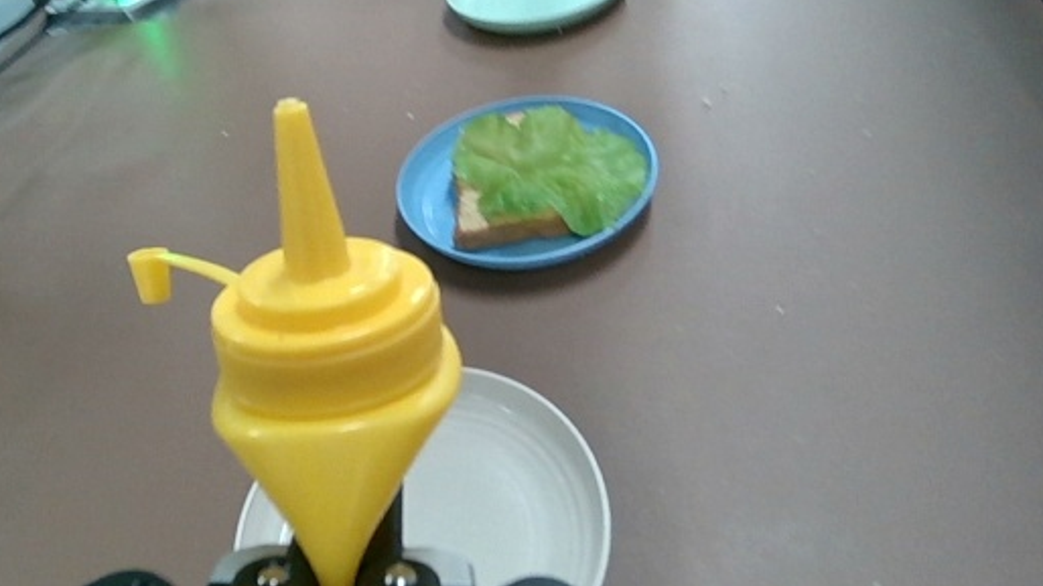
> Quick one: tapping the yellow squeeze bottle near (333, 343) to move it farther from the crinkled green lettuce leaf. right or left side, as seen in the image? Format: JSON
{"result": "right"}
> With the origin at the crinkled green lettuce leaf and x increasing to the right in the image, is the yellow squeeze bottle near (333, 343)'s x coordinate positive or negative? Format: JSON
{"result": "negative"}
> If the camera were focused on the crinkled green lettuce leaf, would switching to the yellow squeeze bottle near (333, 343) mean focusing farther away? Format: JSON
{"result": "no"}
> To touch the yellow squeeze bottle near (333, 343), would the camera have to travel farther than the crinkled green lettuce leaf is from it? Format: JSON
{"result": "no"}
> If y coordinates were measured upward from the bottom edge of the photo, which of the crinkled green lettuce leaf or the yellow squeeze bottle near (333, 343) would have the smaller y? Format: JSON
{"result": "the yellow squeeze bottle"}
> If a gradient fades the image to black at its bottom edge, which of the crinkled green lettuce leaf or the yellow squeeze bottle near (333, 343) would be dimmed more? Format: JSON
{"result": "the yellow squeeze bottle"}
